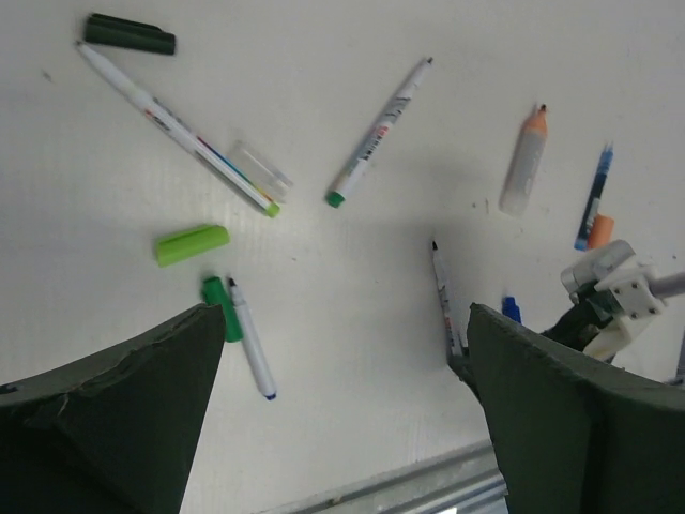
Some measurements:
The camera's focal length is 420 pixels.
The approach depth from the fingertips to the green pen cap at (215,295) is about 61 millimeters.
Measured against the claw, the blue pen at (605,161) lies right.
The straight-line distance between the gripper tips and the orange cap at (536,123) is 314 millimeters.
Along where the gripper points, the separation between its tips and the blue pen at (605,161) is 294 millimeters.
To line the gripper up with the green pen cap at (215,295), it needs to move 76 millimeters to the left.
